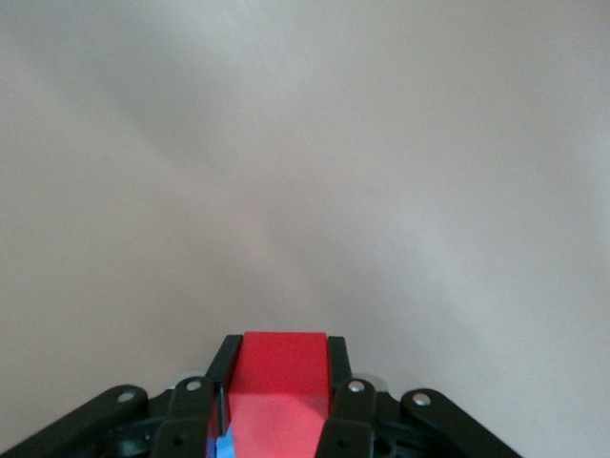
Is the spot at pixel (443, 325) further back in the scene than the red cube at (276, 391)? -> yes
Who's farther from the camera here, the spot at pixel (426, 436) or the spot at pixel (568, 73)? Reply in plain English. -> The more distant is the spot at pixel (568, 73).
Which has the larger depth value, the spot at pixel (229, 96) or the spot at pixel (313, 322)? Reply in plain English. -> The more distant is the spot at pixel (313, 322).
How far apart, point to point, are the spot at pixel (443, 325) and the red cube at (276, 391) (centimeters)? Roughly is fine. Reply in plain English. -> 32 cm or so.
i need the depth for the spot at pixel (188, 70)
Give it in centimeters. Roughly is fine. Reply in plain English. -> Its depth is about 31 cm.
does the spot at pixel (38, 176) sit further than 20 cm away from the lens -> yes
